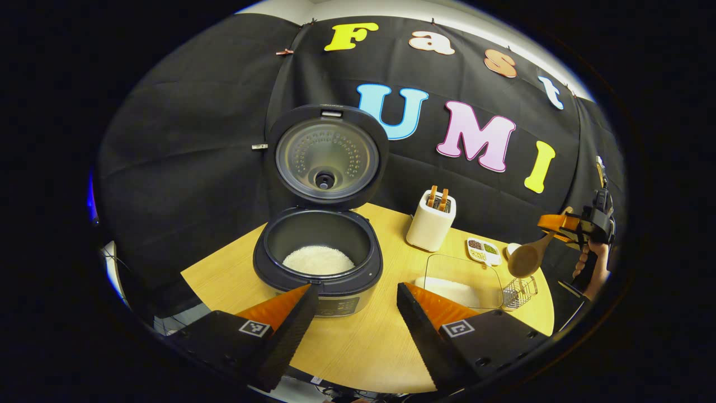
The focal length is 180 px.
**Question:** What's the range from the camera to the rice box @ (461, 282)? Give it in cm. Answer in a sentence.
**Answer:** The depth of the rice box @ (461, 282) is 40.7cm.

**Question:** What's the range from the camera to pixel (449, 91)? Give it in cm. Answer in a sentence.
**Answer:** The depth of pixel (449, 91) is 55.1cm.

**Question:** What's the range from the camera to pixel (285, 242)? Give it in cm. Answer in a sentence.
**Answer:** The depth of pixel (285, 242) is 35.7cm.

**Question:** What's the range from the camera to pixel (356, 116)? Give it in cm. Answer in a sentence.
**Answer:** The depth of pixel (356, 116) is 25.5cm.

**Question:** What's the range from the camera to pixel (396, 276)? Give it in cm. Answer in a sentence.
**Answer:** The depth of pixel (396, 276) is 43.4cm.

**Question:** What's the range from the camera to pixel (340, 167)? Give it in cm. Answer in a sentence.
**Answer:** The depth of pixel (340, 167) is 35.3cm.

